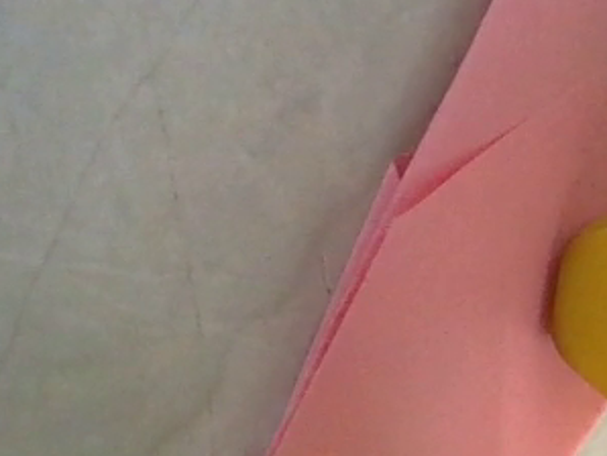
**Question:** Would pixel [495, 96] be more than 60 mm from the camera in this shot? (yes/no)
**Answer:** Yes

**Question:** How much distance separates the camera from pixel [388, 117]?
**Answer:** 74 mm

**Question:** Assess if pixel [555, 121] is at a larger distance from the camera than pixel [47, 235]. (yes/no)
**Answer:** Yes

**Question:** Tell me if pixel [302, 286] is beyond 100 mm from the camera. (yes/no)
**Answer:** No

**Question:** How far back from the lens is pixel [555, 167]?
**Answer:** 87 mm

